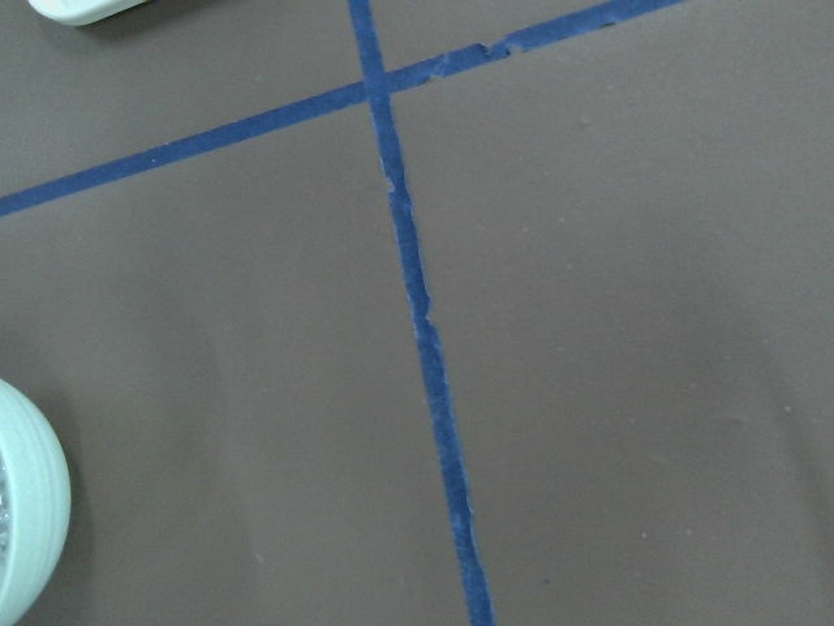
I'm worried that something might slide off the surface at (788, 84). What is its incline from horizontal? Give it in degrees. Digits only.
0

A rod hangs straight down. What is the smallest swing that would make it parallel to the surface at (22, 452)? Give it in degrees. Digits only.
5

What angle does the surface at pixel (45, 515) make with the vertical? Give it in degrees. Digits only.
13

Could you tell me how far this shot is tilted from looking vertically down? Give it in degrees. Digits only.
14

